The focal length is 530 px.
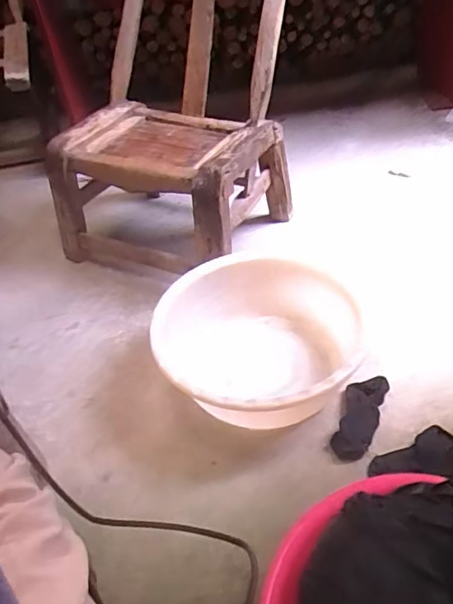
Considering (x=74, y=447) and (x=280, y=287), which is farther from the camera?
(x=280, y=287)

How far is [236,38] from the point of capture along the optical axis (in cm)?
184.3

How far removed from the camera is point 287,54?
2.016 m

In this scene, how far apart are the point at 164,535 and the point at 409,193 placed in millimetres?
1050

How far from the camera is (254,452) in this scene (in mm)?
836

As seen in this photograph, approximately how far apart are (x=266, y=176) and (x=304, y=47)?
1099 mm

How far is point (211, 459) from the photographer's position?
843mm

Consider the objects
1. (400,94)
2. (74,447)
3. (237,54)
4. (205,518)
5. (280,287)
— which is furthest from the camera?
(237,54)

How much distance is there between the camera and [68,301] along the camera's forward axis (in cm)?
116.3

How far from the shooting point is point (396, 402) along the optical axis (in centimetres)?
87.7

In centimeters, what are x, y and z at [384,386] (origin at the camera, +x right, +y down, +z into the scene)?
(26.8, 14.2, 89.5)

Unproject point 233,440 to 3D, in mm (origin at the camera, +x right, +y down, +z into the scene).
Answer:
(12, 218, 855)

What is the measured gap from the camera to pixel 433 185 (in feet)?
4.530

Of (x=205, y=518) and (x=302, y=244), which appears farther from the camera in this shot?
(x=302, y=244)

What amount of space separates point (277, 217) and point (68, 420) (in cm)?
66.9

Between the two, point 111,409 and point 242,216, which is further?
point 242,216

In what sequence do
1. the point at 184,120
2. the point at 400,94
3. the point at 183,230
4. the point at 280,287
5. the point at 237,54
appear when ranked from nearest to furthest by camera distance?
the point at 280,287 → the point at 184,120 → the point at 183,230 → the point at 400,94 → the point at 237,54

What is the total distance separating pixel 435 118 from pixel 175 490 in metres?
1.406

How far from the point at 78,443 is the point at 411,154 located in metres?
1.169

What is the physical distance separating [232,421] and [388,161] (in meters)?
0.964

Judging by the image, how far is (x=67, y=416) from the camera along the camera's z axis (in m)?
0.929

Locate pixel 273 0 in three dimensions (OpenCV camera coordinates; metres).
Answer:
(0.096, -0.623, 1.051)

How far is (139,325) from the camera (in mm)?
1075
